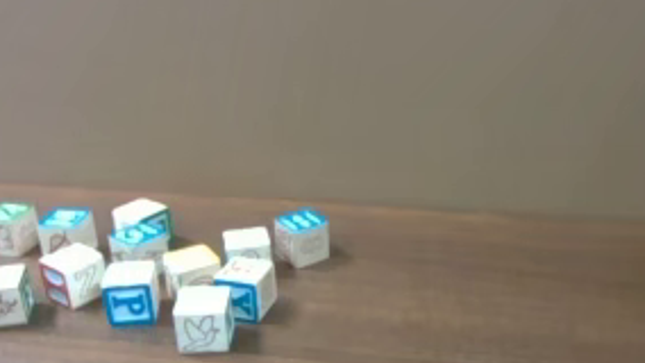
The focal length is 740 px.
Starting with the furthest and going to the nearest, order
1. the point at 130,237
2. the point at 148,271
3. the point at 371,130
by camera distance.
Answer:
the point at 371,130 → the point at 130,237 → the point at 148,271

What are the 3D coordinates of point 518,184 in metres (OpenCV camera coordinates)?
(0.164, 0.003, 0.601)

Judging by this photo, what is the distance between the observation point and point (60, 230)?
55.1 centimetres

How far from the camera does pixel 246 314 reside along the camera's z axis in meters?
0.47

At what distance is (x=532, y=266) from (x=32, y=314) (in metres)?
0.34

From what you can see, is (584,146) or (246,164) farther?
(246,164)

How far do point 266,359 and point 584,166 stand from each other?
31.0 cm

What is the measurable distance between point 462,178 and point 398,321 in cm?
18.5

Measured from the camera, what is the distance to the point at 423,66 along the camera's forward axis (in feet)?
1.92

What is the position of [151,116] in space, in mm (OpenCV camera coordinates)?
(-145, -54, 657)

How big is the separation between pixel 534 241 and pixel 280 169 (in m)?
0.23

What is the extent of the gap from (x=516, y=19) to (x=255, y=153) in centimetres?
24.4

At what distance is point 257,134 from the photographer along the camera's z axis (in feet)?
2.10

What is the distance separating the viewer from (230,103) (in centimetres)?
63.5

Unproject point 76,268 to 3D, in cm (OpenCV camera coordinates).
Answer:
(-15.8, 5.8, 49.2)

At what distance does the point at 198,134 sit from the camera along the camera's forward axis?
0.65 m

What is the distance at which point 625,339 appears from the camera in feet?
1.42

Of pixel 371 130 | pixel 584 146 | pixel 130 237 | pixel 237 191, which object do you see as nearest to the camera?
pixel 130 237

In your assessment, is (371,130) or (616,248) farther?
(371,130)

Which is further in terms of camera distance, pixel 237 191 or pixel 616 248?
pixel 237 191

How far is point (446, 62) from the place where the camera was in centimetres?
57.8

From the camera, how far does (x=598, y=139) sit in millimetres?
570

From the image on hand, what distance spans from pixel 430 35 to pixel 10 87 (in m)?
0.37
